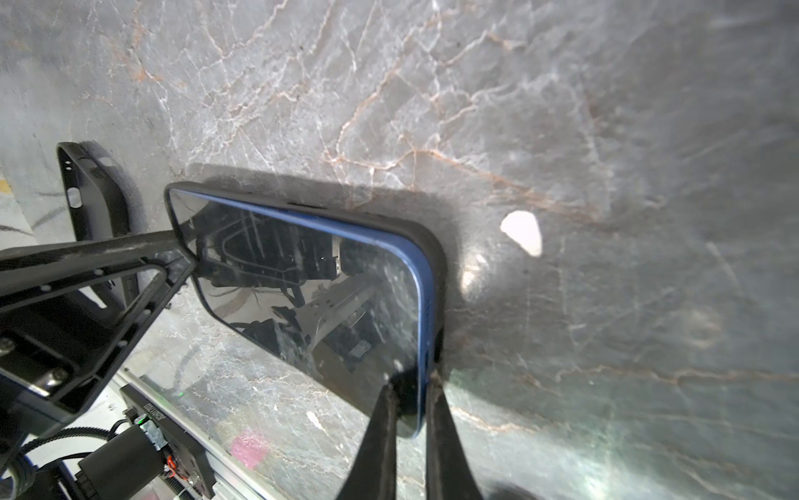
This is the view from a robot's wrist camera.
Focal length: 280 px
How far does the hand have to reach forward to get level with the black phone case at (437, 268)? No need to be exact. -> Around 1 cm
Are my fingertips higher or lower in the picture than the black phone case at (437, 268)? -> Lower
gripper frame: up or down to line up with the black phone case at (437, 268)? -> Up
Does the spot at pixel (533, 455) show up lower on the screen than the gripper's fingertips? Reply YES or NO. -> YES
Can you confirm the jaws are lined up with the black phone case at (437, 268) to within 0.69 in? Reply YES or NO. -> NO
